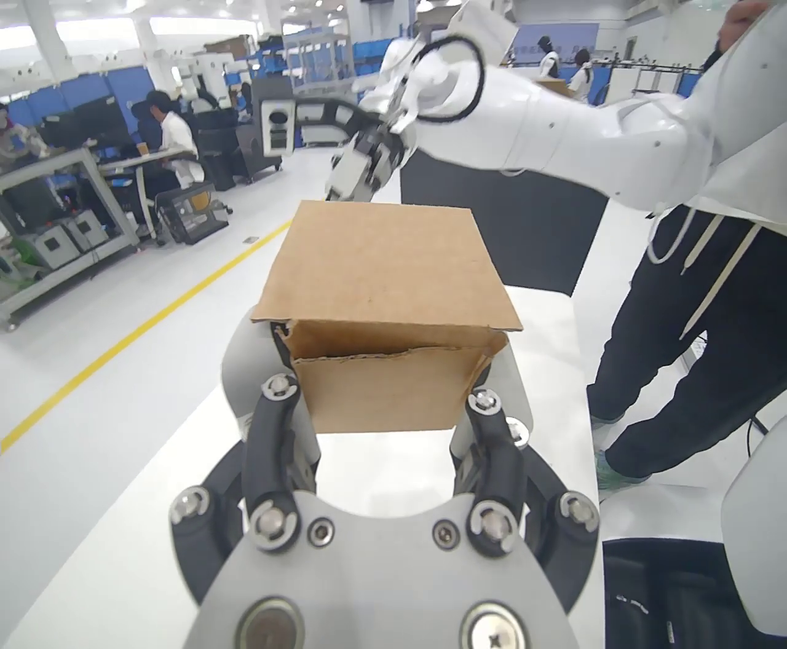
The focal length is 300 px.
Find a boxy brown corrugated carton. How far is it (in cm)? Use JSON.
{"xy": [395, 303], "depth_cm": 9.8}
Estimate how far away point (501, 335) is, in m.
0.096
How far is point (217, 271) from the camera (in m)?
2.256
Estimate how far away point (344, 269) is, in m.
0.108
